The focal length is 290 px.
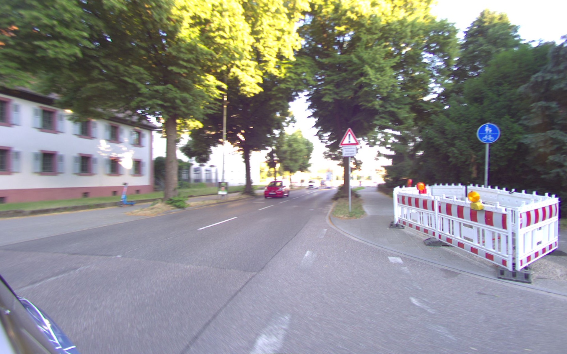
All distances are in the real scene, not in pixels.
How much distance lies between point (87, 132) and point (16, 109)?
5.72 m

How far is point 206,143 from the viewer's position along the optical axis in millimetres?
24329

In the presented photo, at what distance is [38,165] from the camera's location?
20392 millimetres

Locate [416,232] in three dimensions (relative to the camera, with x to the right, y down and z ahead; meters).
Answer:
(3.64, 1.45, 7.84)

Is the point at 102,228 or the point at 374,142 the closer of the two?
the point at 102,228

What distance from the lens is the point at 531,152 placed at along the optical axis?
9927 mm

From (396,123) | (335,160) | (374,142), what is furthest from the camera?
(335,160)

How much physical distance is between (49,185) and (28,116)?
15.8 ft

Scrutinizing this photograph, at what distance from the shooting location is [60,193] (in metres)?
22.0

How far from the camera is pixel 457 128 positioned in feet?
38.1

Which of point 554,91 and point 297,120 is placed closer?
point 554,91

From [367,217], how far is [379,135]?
24.0 m

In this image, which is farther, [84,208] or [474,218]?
[84,208]

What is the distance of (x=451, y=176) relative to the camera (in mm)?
13507

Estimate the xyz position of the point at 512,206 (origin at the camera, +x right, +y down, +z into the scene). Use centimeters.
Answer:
(583, 74, 735)

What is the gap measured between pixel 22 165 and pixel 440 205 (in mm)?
24248

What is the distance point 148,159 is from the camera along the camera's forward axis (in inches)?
1258

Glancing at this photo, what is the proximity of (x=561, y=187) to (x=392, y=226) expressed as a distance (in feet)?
20.3

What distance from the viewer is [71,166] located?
22.9 m

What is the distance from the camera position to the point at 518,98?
1159 centimetres

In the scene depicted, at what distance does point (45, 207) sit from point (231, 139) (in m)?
13.5

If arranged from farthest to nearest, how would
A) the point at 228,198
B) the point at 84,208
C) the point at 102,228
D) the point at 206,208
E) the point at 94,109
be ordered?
1. the point at 228,198
2. the point at 94,109
3. the point at 206,208
4. the point at 84,208
5. the point at 102,228

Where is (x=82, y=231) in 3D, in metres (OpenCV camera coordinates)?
(-5.95, 1.63, 8.92)
